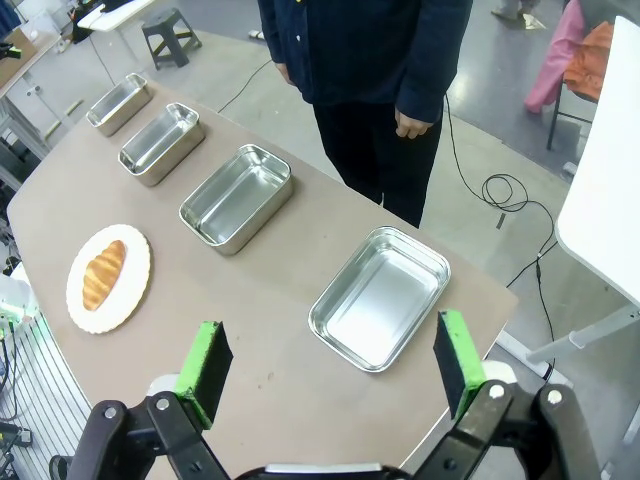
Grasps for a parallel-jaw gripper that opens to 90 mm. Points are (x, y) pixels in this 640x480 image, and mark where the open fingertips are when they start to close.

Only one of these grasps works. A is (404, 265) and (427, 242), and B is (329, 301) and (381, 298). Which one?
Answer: A

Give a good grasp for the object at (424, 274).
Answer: [[406, 306], [438, 323]]

